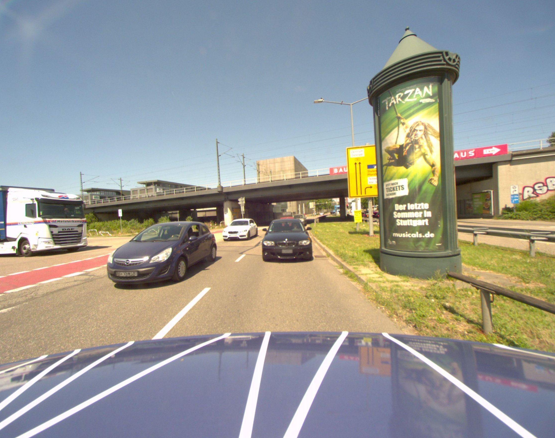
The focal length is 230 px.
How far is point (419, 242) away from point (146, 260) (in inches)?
223

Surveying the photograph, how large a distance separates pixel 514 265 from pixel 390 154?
4.77 meters

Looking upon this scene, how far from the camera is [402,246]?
4763mm

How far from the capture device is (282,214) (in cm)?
7810

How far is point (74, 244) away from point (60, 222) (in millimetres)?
1444

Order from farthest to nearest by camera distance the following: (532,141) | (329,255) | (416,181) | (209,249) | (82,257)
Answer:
(532,141), (82,257), (329,255), (209,249), (416,181)

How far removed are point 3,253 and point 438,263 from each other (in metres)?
20.6

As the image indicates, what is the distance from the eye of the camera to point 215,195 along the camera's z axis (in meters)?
42.0

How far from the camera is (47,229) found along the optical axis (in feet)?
39.1

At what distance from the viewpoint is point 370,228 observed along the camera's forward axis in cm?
1994

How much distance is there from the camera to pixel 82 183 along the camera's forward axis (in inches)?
2171

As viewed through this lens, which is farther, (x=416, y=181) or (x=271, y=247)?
(x=271, y=247)

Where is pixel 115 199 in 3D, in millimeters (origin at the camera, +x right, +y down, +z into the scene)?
(-37310, -4484, 50774)

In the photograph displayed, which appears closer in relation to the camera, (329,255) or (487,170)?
(329,255)

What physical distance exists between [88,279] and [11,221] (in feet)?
36.8

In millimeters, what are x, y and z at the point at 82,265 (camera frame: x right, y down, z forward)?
(-8192, 1927, 9206)

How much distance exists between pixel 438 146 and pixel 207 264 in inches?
278

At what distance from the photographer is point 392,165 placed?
4.86m

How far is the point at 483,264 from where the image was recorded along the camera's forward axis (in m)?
6.30

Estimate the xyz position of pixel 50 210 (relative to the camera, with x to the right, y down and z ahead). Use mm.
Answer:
(-14436, -540, 13874)

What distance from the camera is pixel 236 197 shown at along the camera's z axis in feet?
132

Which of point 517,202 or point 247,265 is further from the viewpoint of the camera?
point 517,202

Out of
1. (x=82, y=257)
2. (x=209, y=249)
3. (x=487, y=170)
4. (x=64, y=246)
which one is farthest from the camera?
(x=487, y=170)
